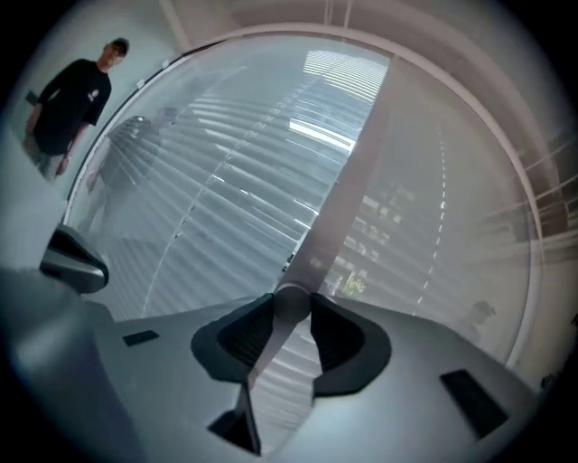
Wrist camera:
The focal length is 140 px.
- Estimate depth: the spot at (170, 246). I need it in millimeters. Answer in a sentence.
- The spot at (170, 246) sits about 157 millimetres away.
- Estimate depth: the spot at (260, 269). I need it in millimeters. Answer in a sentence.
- The spot at (260, 269) sits about 145 millimetres away.
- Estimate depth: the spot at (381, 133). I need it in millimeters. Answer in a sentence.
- The spot at (381, 133) sits about 144 millimetres away.
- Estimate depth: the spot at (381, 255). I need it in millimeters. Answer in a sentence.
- The spot at (381, 255) sits about 140 millimetres away.
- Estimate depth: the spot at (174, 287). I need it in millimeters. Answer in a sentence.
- The spot at (174, 287) sits about 145 millimetres away.
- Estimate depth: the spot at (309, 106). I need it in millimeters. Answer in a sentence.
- The spot at (309, 106) sits about 192 millimetres away.
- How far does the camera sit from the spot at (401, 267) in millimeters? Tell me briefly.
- Looks like 135 millimetres.
